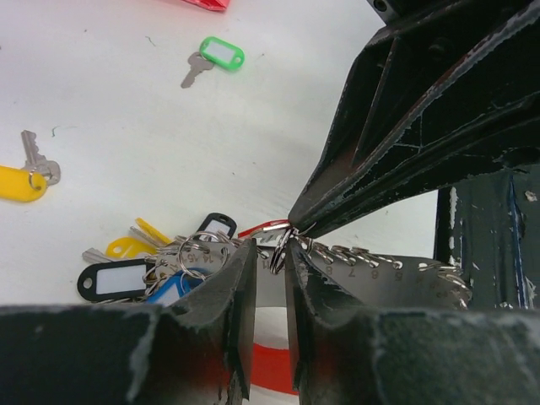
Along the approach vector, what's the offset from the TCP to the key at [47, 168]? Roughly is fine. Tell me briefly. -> 8 cm.
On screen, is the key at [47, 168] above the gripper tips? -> Yes.
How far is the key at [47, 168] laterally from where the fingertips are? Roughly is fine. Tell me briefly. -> Around 15 cm to the left.
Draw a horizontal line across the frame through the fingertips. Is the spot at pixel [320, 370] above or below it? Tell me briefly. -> The spot at pixel [320, 370] appears below the fingertips in the frame.
